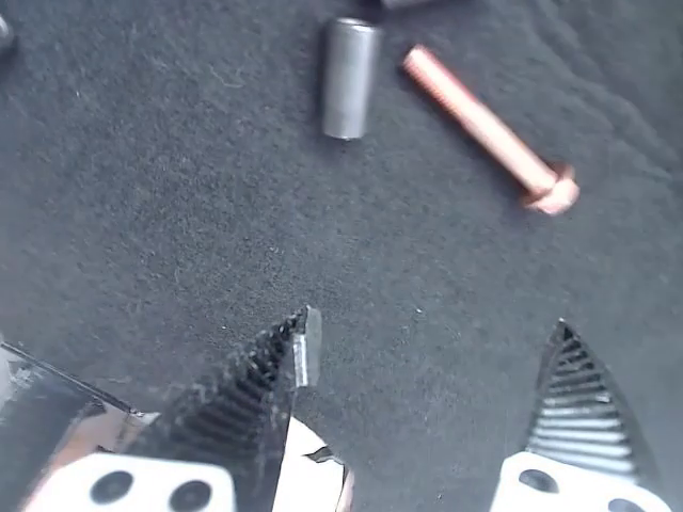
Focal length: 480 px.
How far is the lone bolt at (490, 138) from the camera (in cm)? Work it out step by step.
Actual size ~ 7.8 cm
Endpoints: (403, 67), (570, 205)
Apparent size = sqrt((570 - 403)**2 + (205 - 67)**2) = 217 px
Depth = focal length * actual size / apparent size = 480 * 7.8 / 217 = 17.3 cm
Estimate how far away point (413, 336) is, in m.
0.227
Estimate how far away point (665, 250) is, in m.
0.199
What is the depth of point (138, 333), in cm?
23.2
